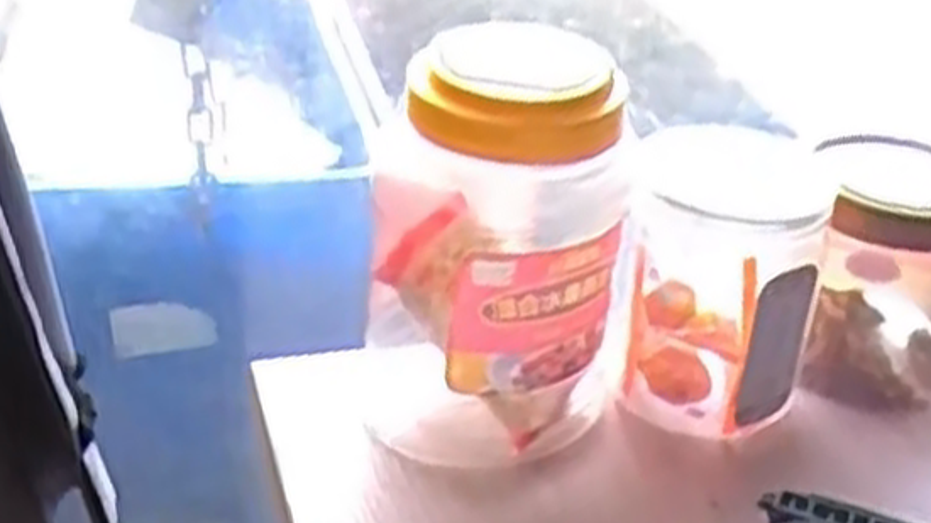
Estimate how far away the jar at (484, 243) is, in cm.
54.1
